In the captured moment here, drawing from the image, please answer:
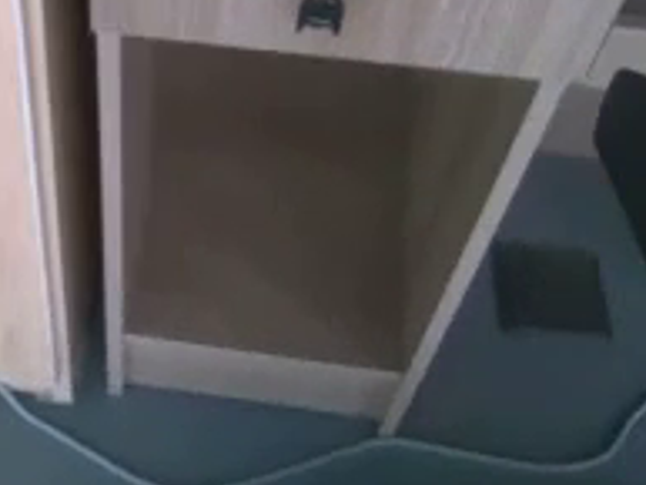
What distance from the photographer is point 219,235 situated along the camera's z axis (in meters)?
1.088

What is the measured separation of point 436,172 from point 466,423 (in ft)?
0.998

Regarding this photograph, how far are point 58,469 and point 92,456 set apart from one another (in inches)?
1.41

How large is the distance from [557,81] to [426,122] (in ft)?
1.226

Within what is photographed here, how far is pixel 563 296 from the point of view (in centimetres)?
126.8

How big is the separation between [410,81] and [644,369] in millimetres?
383

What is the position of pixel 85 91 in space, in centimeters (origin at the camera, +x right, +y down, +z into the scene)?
(-17.3, -10.8, 78.0)

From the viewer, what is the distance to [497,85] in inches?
32.60

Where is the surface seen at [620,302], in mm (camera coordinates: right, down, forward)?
(307, 63, 1297)

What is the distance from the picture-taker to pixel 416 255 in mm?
1045

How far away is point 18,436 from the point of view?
1074mm

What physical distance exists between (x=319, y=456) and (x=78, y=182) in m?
0.435

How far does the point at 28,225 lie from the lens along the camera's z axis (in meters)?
0.791

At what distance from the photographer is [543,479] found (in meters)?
1.170

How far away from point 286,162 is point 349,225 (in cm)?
9.5

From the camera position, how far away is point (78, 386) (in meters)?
1.104

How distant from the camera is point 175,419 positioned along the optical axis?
3.661 ft

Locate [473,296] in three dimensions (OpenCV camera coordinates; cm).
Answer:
(15.1, 5.7, 125.5)
